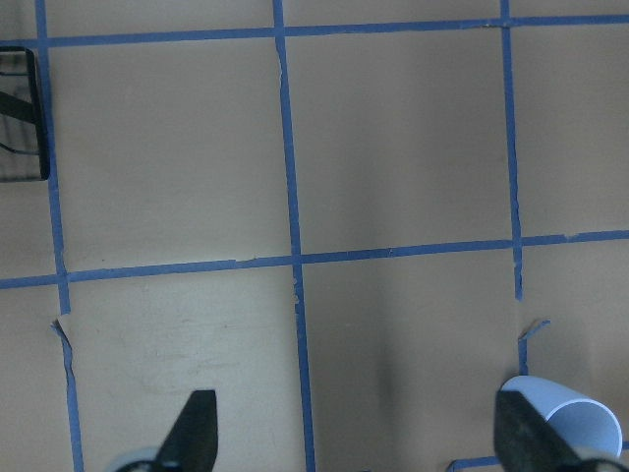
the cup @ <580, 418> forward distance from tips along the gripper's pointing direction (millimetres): 268
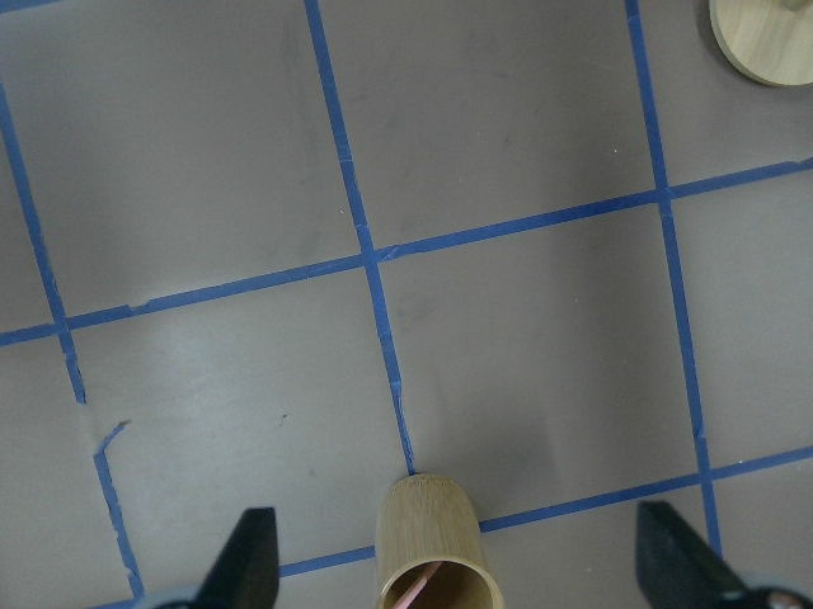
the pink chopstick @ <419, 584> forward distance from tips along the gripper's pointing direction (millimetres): 239
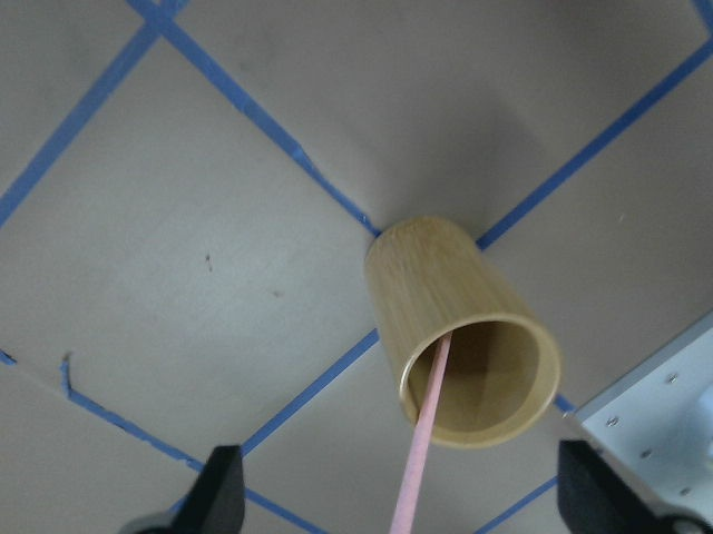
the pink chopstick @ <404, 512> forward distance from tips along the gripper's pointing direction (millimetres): 33
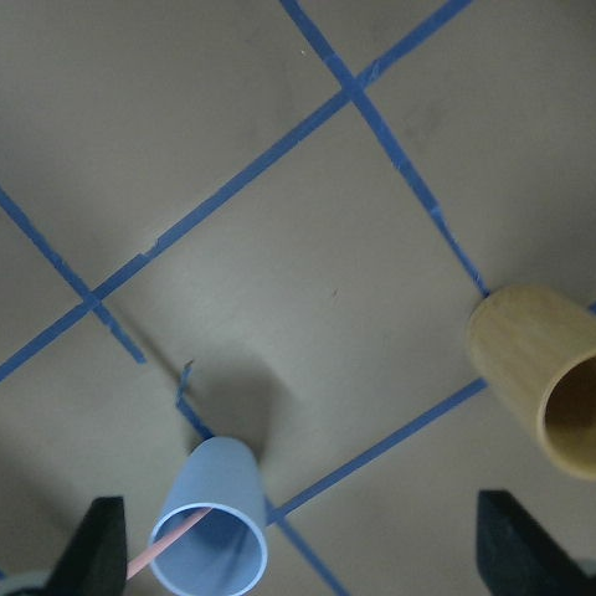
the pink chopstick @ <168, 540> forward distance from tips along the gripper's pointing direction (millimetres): 212
